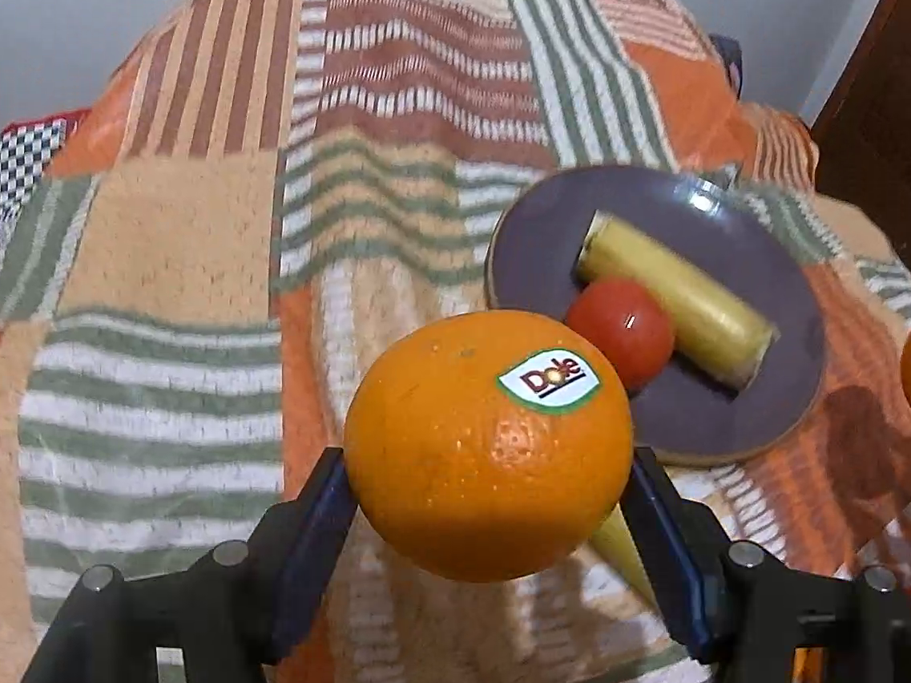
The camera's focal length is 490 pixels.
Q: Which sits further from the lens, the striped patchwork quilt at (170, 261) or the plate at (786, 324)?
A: Of the plate at (786, 324) and the striped patchwork quilt at (170, 261), the more remote from the camera is the plate.
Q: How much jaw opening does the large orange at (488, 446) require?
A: The true width of the large orange at (488, 446) is 5.9 cm.
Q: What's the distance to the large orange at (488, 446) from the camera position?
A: The estimated depth of the large orange at (488, 446) from the camera is 8.4 cm.
